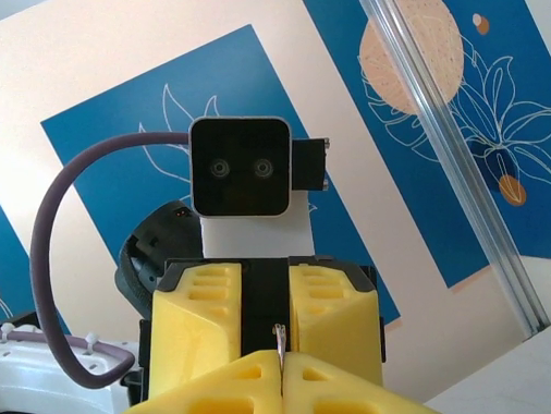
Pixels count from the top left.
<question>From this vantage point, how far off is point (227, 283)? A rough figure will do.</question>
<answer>13 cm</answer>
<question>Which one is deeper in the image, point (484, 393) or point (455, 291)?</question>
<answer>point (455, 291)</answer>
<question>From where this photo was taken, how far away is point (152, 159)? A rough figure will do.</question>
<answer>76 cm</answer>
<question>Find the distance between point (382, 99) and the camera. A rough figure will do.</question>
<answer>82 cm</answer>
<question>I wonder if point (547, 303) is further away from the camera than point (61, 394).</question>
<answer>yes</answer>
